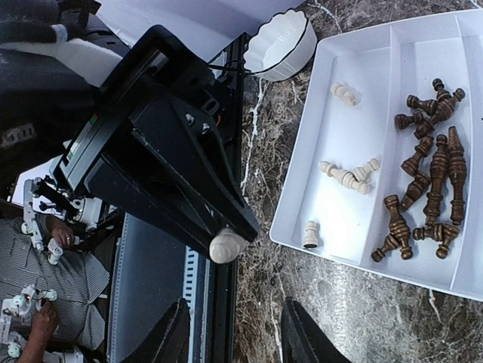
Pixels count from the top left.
Is the separation between the white scalloped bowl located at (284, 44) and the tool tip below 90 centimeters?
[A] Yes
[B] No
[A]
Which side would I find the white tray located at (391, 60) on relative to my fingers, left or right?
[A] right
[B] left
[A]
In camera terms, does the TCP go up or down to point at the white tray?
[A] down
[B] up
[B]
distance camera the white tray
[A] 46.5 centimeters
[B] 21.6 centimeters
[B]
